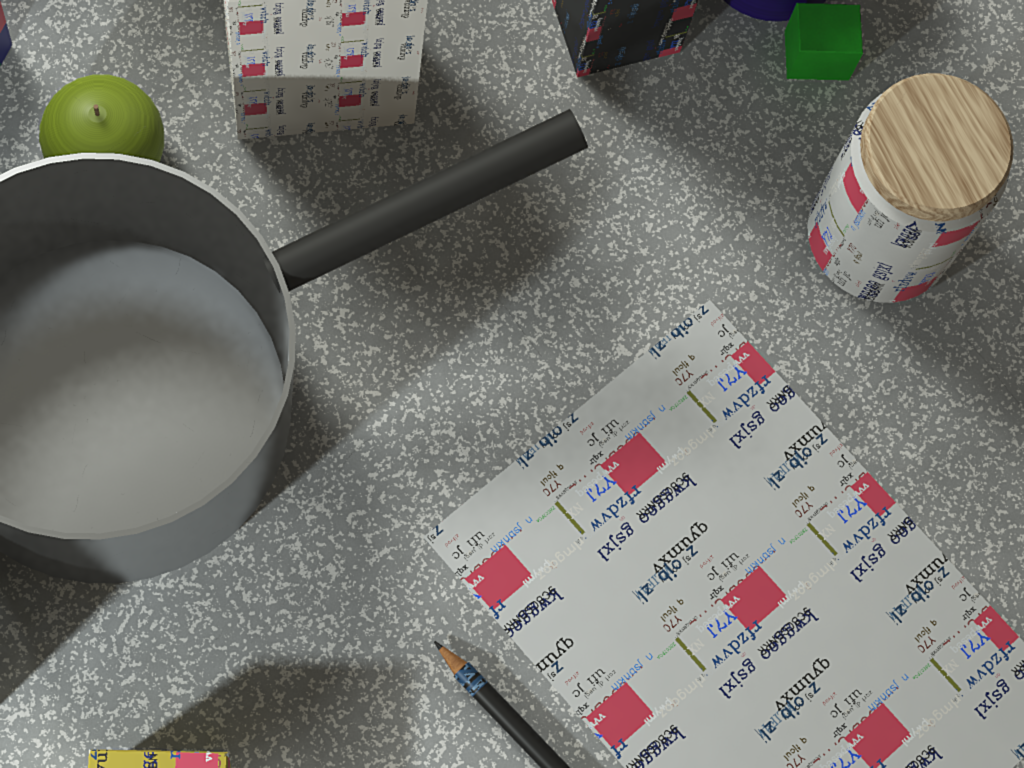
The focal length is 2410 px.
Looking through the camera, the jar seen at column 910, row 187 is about one hundred twenty-two centimetres away.
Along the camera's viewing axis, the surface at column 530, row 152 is one hundred twenty-one centimetres out.
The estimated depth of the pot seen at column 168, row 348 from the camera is one hundred thirty centimetres.
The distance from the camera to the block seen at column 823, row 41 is one hundred thirty-five centimetres.
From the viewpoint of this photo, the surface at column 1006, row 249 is one hundred thirty-six centimetres away.
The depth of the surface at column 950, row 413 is one hundred thirty-three centimetres.
